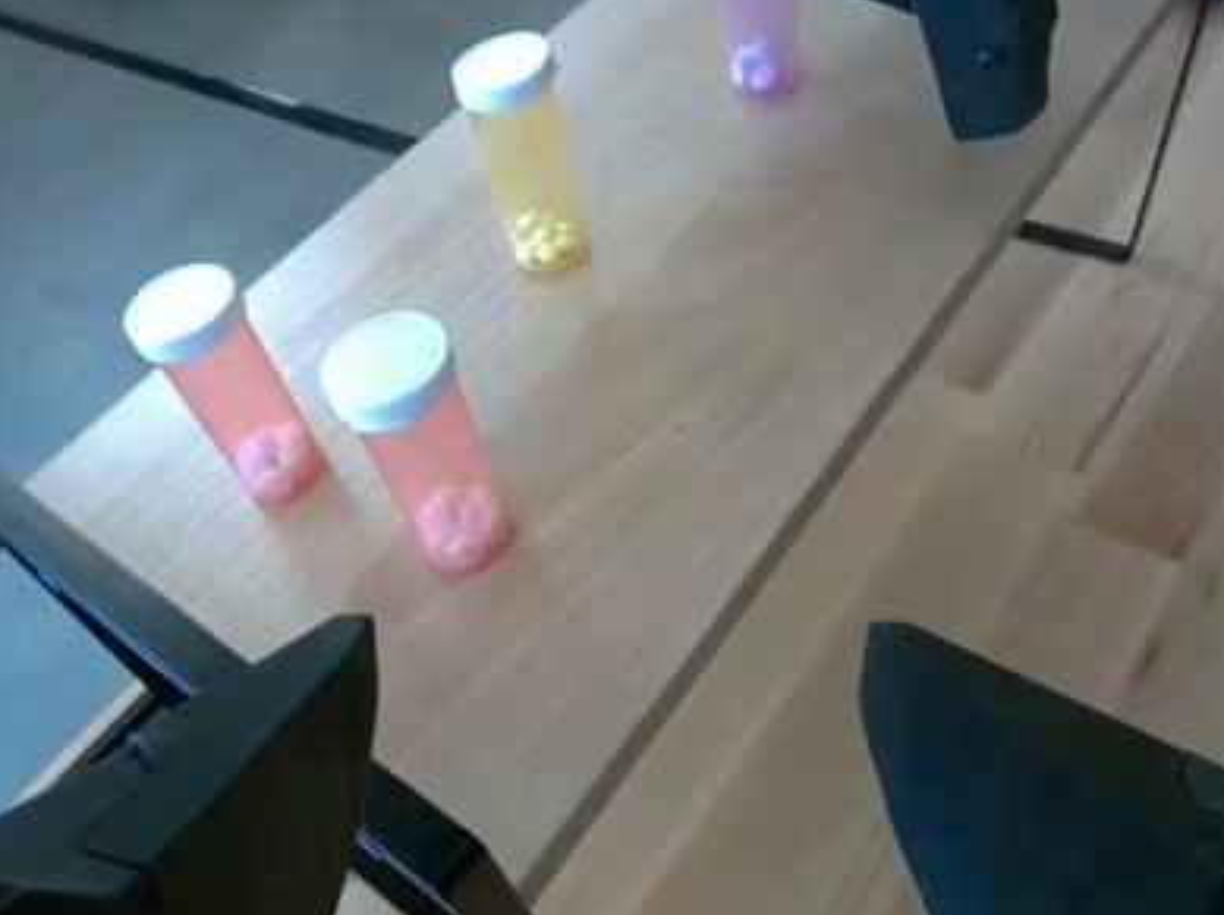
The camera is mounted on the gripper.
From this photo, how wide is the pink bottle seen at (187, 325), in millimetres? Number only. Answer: 22
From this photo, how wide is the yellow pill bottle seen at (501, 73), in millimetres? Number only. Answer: 24
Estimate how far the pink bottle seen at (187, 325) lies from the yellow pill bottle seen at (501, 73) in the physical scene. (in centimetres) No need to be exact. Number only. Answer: 11
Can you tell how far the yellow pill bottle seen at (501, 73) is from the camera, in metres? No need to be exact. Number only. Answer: 0.27
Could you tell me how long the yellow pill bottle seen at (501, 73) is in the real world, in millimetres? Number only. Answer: 66
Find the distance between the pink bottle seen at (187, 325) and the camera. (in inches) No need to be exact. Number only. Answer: 9
